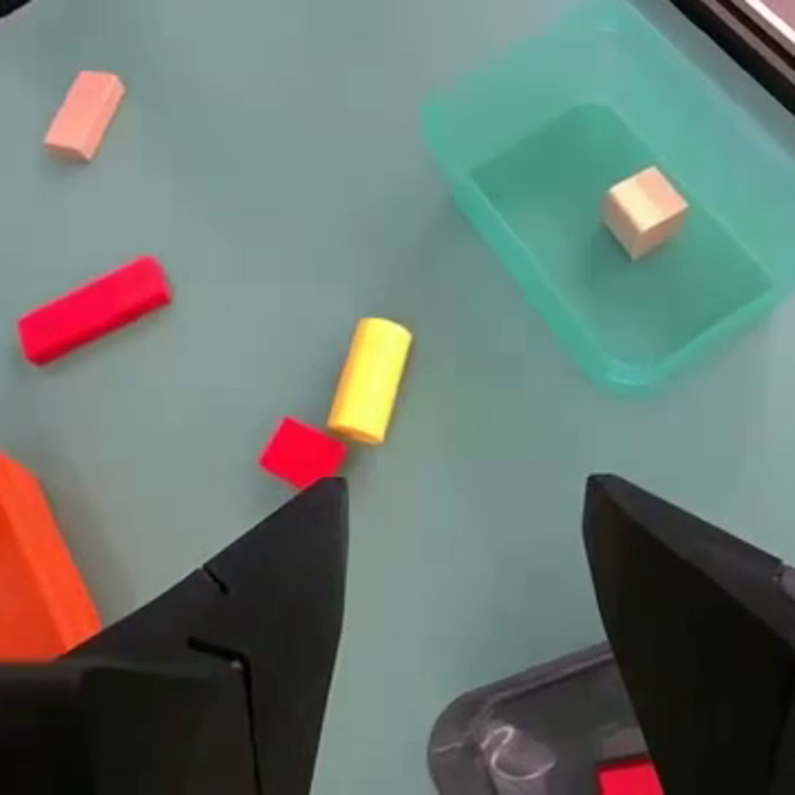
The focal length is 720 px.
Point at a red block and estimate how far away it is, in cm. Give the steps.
Location: (126, 294)
Endpoints: (22, 345), (166, 273)
Apparent size = sqrt((166 - 22)^2 + (345 - 273)^2) = 161 px
Real size ≈ 9.5 cm
Distance = focal length * real size / apparent size = 720 * 9.5 / 161 = 42.5 cm
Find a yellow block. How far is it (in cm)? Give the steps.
Location: (367, 387)
Endpoints: (353, 437), (387, 321)
Apparent size = sqrt((387 - 353)^2 + (437 - 321)^2) = 121 px
Real size ≈ 6.4 cm
Distance = focal length * real size / apparent size = 720 * 6.4 / 121 = 38.1 cm
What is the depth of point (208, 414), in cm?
40.6
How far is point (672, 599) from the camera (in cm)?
8.0
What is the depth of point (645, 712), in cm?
8.7
